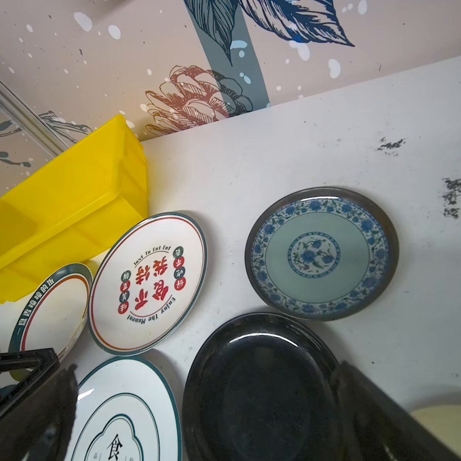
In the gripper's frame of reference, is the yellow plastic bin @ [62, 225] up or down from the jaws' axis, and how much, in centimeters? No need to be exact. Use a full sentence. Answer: For the arm to point straight at the yellow plastic bin @ [62, 225], its up/down shift in the tool frame is 9 centimeters down.
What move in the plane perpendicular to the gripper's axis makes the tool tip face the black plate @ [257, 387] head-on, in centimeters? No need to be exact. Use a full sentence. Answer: In its own frame, the gripper should go toward the black plate @ [257, 387] by 4 centimeters right and 14 centimeters down.
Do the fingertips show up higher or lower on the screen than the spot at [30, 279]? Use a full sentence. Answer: The fingertips are lower in the photo.
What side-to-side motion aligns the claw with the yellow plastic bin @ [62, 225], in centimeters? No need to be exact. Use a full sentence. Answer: The left/right gap between the gripper fingers and the yellow plastic bin @ [62, 225] measures 23 centimeters left.
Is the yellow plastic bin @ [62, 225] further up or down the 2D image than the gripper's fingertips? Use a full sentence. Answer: In the 2D image, the yellow plastic bin @ [62, 225] appears further up.
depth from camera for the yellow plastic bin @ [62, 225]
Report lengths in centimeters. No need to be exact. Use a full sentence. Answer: The yellow plastic bin @ [62, 225] appears at a camera distance of 41 centimeters.
